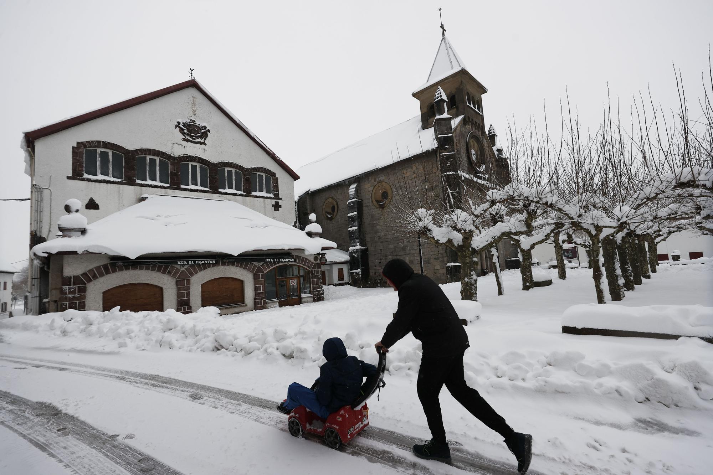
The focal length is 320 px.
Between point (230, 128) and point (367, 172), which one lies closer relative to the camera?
point (230, 128)

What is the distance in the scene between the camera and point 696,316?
481cm

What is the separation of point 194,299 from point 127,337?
5.32m

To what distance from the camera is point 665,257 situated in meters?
36.7

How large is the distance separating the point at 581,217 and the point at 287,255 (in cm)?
1193

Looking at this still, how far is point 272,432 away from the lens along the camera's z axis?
3.44 metres

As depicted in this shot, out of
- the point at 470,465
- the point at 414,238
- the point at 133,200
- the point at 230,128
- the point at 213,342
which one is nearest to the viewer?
the point at 470,465

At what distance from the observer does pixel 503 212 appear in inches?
469

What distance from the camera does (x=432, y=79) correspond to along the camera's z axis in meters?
27.2

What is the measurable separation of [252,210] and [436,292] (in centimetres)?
1587

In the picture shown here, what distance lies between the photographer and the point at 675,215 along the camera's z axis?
1069cm

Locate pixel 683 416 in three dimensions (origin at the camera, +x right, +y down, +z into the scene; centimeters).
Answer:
(340, 186, 337)

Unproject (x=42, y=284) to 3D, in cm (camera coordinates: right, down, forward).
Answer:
(-1251, 189, 1295)

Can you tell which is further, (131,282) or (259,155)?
(259,155)

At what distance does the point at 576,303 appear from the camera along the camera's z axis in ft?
33.7

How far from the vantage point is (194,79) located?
16.9m

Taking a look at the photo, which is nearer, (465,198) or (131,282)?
(131,282)

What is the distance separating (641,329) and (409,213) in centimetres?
847

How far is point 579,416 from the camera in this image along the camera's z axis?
3.51 m

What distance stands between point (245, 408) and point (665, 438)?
173 inches

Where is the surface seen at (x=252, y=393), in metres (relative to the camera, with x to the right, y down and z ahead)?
(-1.46, 2.18, 4.53)

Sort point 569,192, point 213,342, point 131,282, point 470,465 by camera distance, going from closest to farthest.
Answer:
point 470,465 < point 213,342 < point 569,192 < point 131,282

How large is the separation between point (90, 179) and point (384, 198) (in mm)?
17065
